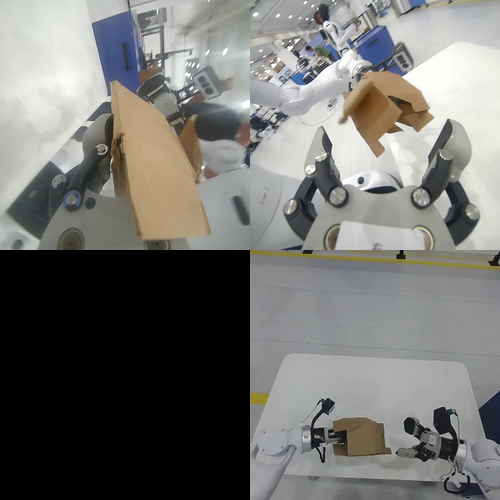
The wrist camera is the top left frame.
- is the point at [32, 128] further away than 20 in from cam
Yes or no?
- no
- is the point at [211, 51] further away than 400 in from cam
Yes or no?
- no
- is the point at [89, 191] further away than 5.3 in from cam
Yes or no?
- no
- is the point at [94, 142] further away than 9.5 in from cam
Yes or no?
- no
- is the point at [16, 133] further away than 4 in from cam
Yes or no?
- yes
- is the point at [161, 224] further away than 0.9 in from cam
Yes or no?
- yes
